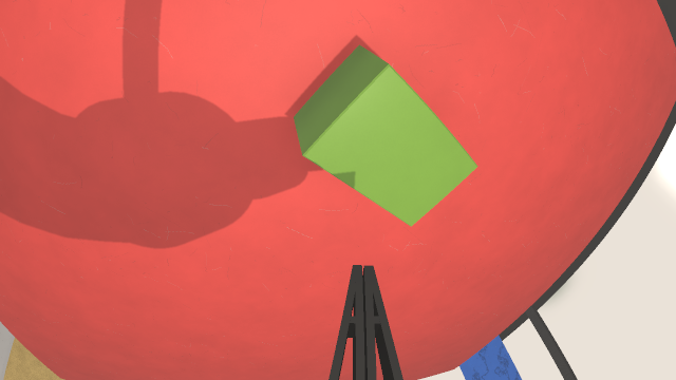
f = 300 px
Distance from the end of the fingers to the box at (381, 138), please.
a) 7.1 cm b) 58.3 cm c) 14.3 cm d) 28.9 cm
a) 7.1 cm
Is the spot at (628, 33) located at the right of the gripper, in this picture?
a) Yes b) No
a) Yes
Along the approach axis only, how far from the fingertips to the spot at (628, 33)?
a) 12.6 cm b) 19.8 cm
b) 19.8 cm
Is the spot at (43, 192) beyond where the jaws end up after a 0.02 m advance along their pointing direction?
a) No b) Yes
b) Yes
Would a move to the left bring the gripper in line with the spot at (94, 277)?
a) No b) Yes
b) Yes
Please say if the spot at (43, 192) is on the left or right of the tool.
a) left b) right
a) left
